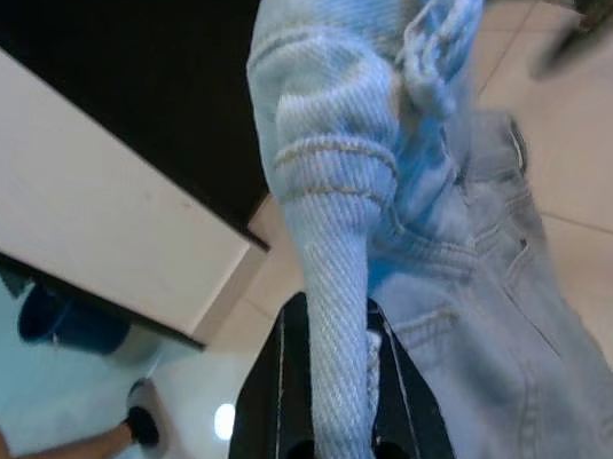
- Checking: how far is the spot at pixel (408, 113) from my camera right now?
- 9.3 cm
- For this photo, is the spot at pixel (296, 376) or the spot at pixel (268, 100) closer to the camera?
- the spot at pixel (296, 376)
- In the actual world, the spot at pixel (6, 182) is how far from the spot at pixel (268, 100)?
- 89.2 cm
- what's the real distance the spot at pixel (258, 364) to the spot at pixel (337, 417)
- 1.7 cm
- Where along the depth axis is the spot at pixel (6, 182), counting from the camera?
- 81.3 cm
